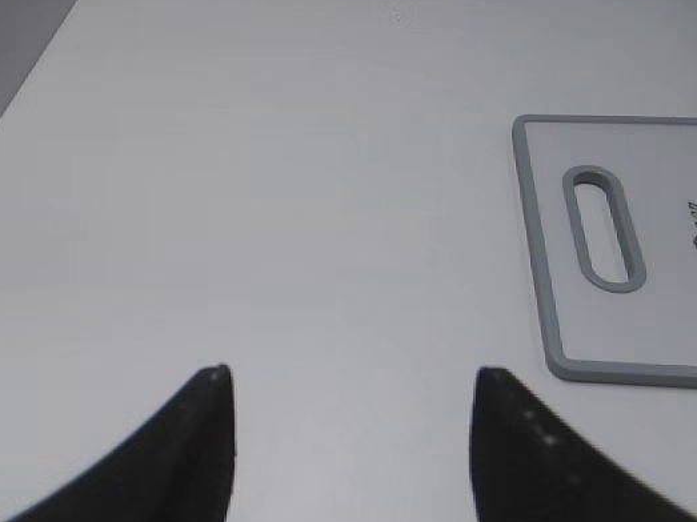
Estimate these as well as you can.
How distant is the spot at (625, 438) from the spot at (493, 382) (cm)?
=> About 27.4 cm
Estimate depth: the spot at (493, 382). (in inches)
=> About 4.3 in
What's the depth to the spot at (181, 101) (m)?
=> About 0.521 m
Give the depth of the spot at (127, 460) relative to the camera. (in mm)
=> About 86 mm
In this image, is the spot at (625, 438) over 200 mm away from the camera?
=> Yep
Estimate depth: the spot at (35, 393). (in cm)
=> About 36.4 cm
